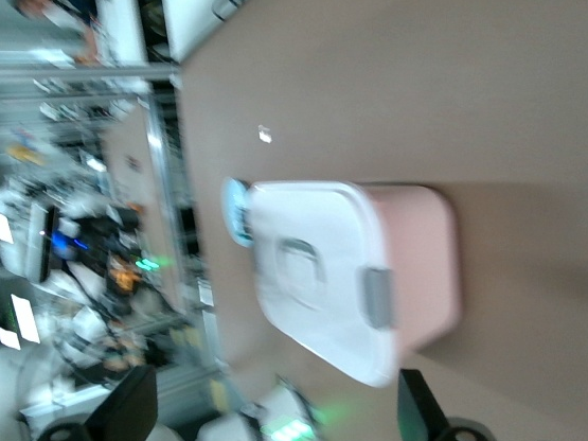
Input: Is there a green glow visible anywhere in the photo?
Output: Yes, green light can be seen near the bottom and also in the background.
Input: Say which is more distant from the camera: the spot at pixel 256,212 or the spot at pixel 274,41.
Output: spot at pixel 274,41
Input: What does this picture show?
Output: A pink container with a white lid sits on a plain brownish surface, with dark gripper fingers at the bottom edge and a blurry, cluttered workspace to the left.
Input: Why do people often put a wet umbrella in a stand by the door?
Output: It lets the water drip off in one place instead of wetting the floor.
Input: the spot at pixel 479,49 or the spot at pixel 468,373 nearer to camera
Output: spot at pixel 479,49
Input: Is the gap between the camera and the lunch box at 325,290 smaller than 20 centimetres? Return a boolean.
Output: false
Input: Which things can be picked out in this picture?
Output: Pink and white box, tabletop, gripper fingers, metal frame, background clutter
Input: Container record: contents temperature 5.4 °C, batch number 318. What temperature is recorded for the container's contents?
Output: The recorded contents temperature is 5.4 °C.
